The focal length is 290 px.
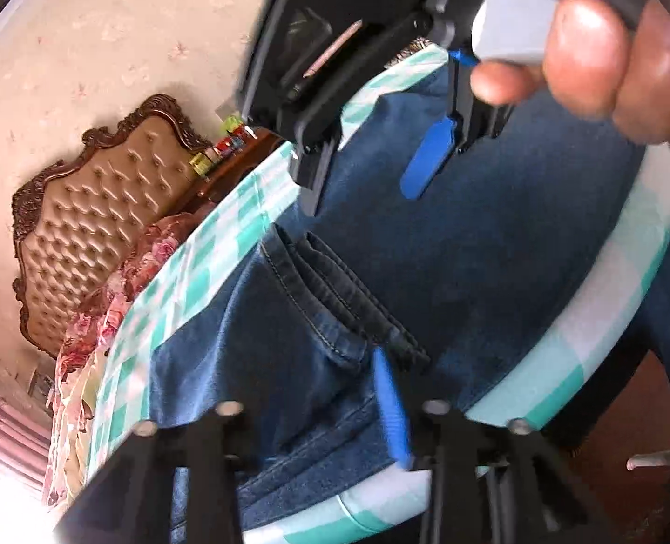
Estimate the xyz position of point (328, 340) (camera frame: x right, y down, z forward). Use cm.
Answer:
(-0.3, 3.3, 13.6)

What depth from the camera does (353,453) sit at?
0.104 meters

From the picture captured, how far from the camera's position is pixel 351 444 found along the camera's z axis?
0.108 m

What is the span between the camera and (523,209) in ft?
0.404

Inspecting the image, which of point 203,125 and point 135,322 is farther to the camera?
point 203,125

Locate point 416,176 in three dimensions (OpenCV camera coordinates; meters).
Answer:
(0.048, -0.056, 0.157)

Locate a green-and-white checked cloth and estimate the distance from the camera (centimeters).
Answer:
(206, 261), 39.2 centimeters

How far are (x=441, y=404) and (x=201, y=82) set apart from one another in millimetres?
1648

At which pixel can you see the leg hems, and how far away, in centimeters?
(349, 303), 15.0 centimeters

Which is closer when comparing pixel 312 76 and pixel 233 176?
pixel 312 76

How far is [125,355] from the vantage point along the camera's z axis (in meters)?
0.421

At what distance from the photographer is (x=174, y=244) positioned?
1002 millimetres

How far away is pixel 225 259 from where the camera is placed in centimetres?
34.0

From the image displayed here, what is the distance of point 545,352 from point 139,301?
72.9cm

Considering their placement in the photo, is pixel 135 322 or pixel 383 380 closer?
pixel 383 380

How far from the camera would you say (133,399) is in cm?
29.8

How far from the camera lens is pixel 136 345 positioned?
1.345 feet

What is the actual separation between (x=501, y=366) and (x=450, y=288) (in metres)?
0.046

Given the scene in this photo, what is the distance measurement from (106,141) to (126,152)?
149 millimetres
